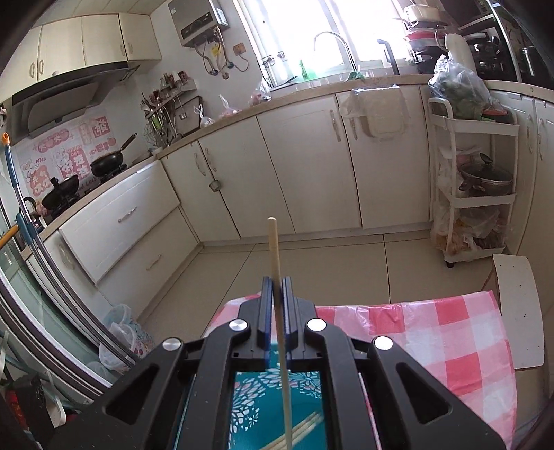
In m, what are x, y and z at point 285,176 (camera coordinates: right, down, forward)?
(0.041, -0.265, 0.999)

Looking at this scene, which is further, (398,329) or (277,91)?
(277,91)

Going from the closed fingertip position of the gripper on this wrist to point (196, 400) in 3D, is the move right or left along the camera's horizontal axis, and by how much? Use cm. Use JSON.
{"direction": "left", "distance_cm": 2.3}

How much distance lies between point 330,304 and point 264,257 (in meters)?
0.519

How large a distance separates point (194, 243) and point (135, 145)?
104.7 centimetres

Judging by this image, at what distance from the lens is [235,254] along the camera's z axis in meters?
1.331

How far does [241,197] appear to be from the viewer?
3.771 ft

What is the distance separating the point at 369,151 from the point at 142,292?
1359 millimetres

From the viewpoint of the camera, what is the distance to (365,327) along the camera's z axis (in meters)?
0.268

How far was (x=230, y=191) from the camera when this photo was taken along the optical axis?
1.142 m

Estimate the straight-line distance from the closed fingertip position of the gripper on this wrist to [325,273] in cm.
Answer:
88.2

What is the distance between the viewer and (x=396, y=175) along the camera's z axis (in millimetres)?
807

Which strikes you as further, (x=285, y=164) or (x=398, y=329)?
(x=285, y=164)

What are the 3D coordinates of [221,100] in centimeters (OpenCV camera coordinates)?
(-34.9, -82.5, 112.5)

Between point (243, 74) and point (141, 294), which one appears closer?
point (141, 294)

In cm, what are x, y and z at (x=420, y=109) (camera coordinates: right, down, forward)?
(57.9, -49.5, 60.8)

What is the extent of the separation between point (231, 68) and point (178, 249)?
1.319m

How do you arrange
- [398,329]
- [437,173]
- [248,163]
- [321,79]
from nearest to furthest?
[398,329] < [437,173] < [248,163] < [321,79]

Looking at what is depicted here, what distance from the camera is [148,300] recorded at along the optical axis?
1.037 metres

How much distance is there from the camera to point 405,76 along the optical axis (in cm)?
55.4

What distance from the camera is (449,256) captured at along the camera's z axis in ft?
2.206

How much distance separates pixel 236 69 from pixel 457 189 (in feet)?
4.893

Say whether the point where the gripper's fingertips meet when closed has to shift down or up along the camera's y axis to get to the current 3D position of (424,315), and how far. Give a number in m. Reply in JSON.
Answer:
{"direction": "down", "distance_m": 0.087}

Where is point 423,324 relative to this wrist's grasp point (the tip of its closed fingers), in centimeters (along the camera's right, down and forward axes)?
(20.8, 9.7, 10.0)

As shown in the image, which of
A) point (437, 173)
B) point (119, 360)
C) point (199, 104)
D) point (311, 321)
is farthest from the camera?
point (199, 104)

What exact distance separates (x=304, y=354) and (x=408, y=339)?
0.830ft

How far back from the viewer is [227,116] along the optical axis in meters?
0.894
